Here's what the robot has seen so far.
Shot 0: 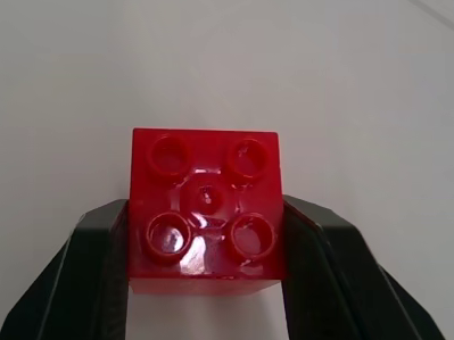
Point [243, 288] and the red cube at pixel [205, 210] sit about 2 centimeters from each other.
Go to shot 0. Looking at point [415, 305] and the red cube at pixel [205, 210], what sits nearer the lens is point [415, 305].
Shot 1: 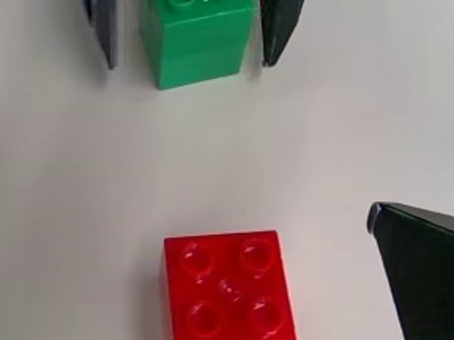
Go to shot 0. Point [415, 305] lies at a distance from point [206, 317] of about 5 centimeters.
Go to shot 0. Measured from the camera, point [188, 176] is 9 centimeters away.
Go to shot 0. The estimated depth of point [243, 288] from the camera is 10 centimeters.
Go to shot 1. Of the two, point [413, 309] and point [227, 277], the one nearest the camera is point [413, 309].
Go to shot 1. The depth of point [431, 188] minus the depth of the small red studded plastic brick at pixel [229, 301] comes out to 7 centimeters.
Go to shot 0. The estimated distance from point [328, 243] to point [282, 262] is 2 centimeters.
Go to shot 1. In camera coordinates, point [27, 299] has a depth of 19 centimeters.
